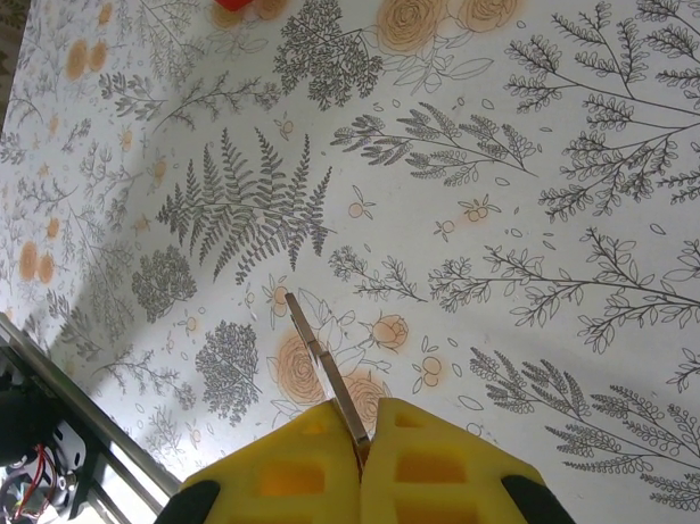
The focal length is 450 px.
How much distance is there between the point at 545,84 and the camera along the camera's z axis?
0.186 metres

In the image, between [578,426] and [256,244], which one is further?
[256,244]

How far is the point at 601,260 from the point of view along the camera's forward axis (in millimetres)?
170

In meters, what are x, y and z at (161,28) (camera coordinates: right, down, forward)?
(-0.150, -0.185, 0.348)

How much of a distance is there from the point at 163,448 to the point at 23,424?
0.154m

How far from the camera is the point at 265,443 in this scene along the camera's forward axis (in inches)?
2.93

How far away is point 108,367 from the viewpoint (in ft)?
1.145

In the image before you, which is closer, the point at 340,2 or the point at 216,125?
the point at 340,2

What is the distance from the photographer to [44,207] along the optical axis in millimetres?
433

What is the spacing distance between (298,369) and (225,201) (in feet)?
0.394

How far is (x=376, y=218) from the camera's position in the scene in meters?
0.227

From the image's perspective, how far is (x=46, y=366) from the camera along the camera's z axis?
40.5cm

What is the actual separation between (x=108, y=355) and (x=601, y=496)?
340 millimetres

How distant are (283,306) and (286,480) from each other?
0.604 ft

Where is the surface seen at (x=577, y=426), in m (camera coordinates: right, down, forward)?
(0.088, 0.064, 0.170)

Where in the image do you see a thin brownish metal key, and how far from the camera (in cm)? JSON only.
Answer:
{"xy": [320, 362], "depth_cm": 8.9}

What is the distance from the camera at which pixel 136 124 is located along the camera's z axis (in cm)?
35.6

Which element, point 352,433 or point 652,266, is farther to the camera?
point 652,266
